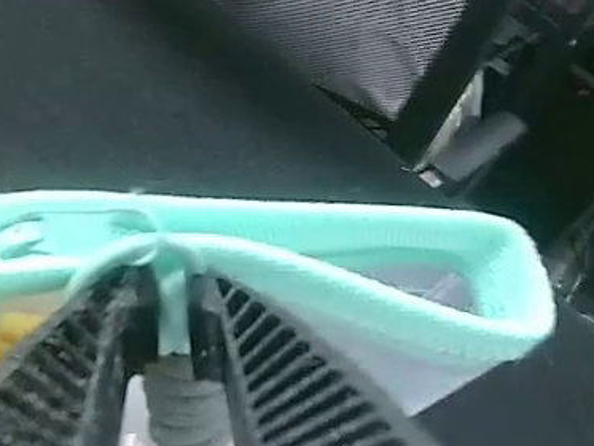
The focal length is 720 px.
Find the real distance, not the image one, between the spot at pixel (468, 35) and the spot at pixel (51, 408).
About 623 mm.
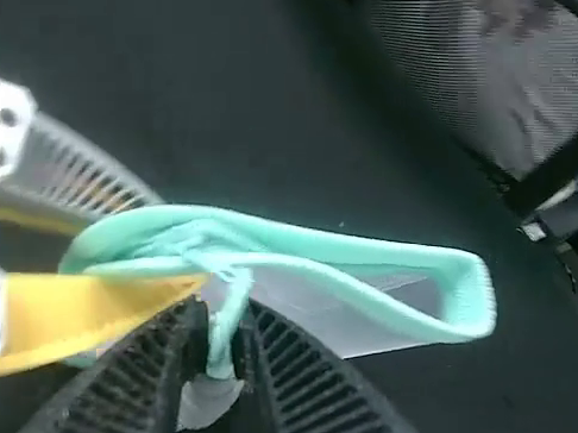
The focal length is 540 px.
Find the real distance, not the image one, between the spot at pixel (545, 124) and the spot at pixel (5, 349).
About 689 mm.
